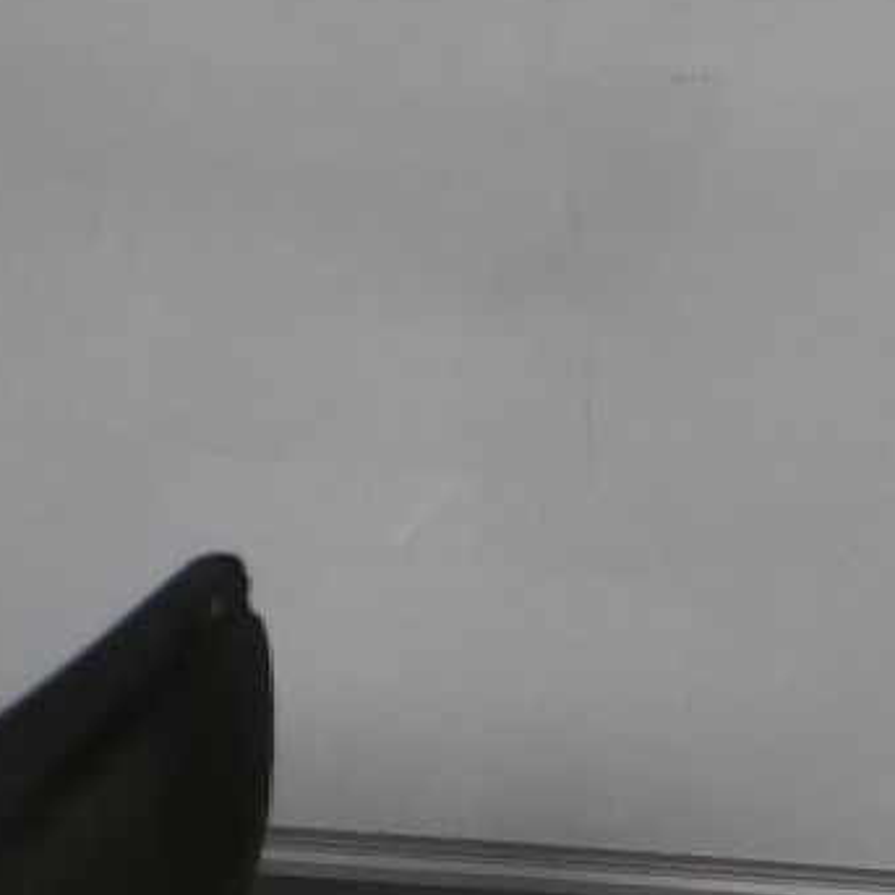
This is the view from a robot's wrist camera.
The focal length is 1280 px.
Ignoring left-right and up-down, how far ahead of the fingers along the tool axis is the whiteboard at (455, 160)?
21.9cm
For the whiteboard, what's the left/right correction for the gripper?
4.1cm to the left
